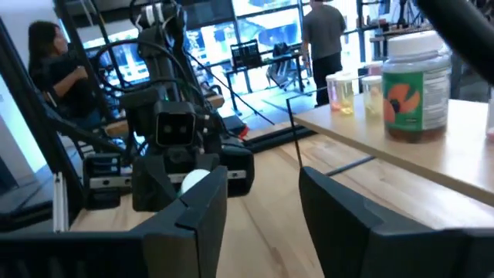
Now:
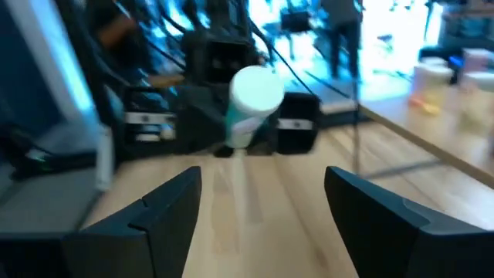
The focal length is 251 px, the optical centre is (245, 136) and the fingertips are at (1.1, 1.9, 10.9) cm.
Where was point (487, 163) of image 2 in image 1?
[387, 144]
